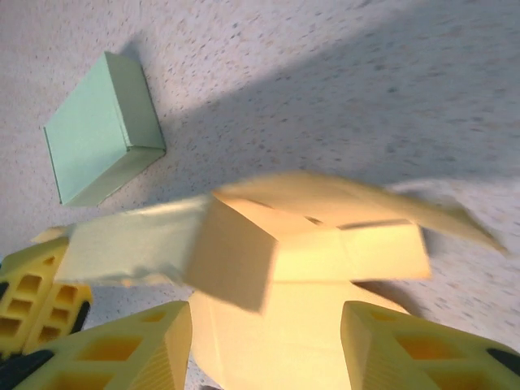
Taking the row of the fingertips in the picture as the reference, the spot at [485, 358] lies below it.
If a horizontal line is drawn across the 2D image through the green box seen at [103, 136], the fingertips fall below it.
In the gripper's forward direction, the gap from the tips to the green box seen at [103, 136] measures 23 centimetres.
